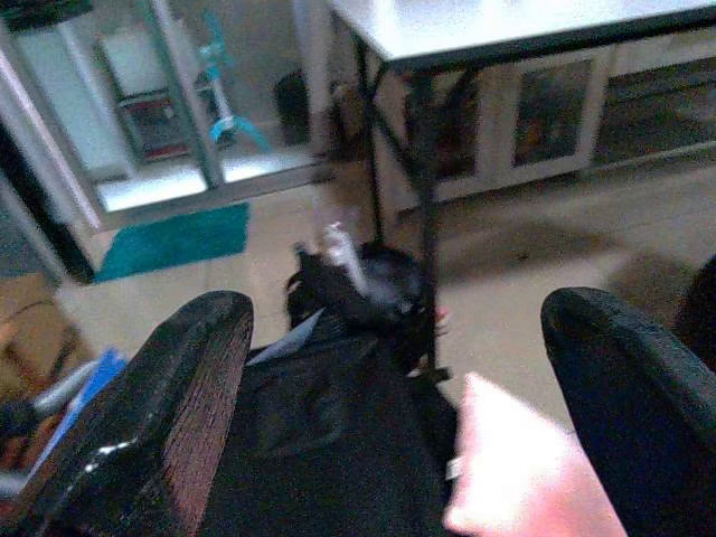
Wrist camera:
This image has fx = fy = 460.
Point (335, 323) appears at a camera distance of 85.4 cm.
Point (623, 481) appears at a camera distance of 7.5 cm.
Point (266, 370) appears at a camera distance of 83.7 cm.
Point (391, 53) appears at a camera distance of 54.9 cm.
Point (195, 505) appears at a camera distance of 7.0 cm.
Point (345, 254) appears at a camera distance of 95.2 cm.
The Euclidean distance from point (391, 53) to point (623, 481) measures 55.7 cm.
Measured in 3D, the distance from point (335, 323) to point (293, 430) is 20.4 cm.
